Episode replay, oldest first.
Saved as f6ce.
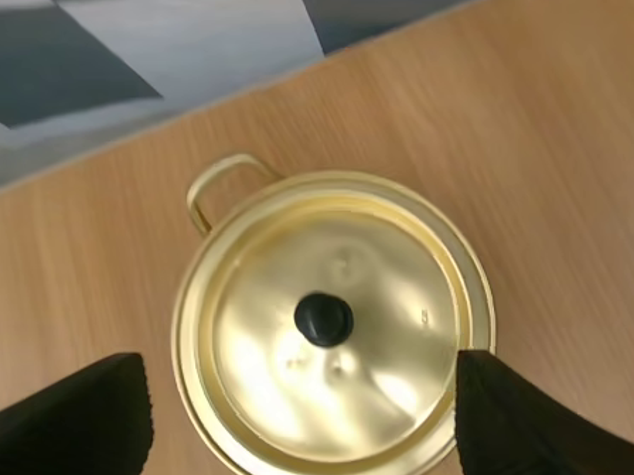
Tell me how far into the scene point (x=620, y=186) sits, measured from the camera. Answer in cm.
34.3 cm

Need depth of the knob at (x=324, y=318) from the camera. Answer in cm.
26.9 cm

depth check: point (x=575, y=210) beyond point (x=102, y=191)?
no

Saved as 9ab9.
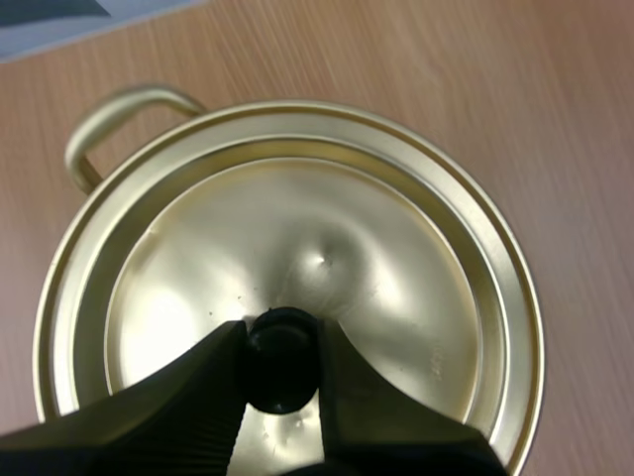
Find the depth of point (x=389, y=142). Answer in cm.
13.6 cm

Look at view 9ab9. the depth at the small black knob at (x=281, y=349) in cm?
11.5 cm

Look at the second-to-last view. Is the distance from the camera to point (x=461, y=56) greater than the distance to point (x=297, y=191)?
yes

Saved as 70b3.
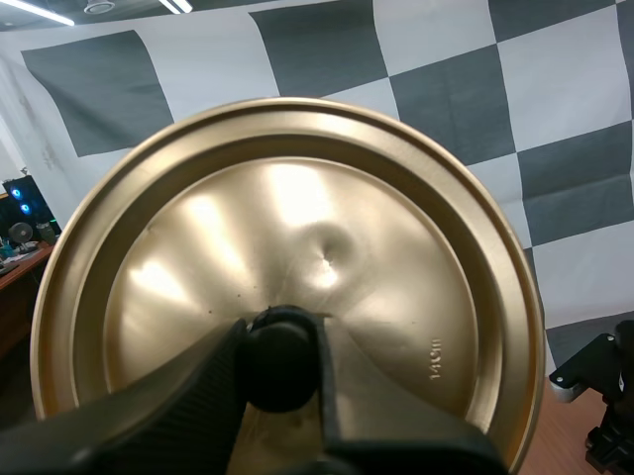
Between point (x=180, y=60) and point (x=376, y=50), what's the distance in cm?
27.5 cm

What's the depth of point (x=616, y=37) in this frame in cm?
52.2 cm

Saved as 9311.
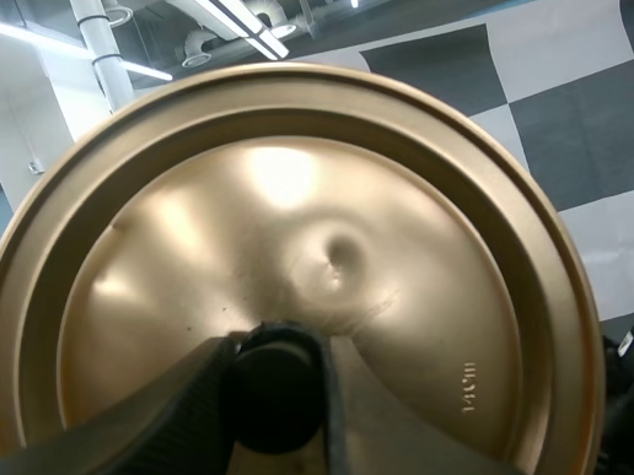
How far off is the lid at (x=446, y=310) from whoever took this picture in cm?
14.3 cm

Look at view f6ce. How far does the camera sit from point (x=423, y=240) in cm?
29.9 cm

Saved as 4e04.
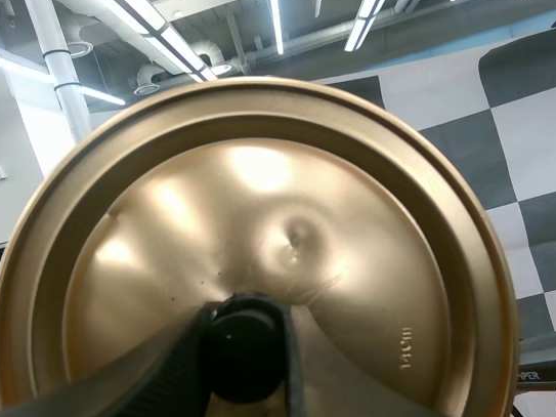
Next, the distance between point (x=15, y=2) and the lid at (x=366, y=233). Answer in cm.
423.1 cm

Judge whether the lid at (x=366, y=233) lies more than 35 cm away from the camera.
no

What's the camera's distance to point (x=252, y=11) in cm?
451.7 cm

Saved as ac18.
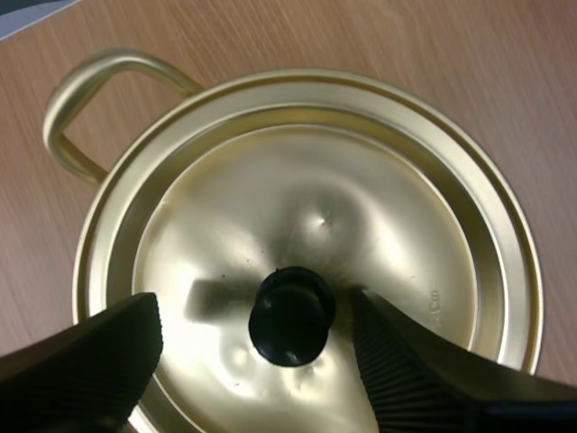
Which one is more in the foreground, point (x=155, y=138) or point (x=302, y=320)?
point (x=302, y=320)

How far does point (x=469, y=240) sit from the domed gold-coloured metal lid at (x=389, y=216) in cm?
3.0 cm

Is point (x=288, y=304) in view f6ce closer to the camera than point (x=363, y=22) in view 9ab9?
no

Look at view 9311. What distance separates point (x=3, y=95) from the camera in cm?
409.8 cm

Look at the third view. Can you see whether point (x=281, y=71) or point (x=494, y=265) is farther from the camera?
point (x=281, y=71)

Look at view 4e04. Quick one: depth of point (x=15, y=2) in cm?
335.7 cm

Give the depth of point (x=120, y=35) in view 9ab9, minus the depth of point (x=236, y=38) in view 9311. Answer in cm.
-467.2 cm

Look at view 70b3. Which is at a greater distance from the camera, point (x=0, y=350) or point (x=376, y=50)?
point (x=0, y=350)

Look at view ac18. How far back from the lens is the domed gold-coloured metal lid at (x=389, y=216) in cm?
13.1 cm

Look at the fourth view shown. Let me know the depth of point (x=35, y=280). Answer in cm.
14.3 cm

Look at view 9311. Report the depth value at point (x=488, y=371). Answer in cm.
14.2 cm

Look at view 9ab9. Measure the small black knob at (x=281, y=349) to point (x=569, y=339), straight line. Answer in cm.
16.6 cm

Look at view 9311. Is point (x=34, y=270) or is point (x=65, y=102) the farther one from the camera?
point (x=65, y=102)

